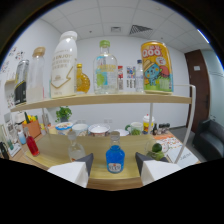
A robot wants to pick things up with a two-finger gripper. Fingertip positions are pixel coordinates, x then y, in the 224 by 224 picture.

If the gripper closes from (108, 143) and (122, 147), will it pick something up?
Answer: Yes

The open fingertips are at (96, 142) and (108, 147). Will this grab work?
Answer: No

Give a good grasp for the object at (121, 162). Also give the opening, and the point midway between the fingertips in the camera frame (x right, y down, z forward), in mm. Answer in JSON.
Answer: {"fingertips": [[106, 145], [123, 147]], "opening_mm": 35, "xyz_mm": [6, 67, 164]}

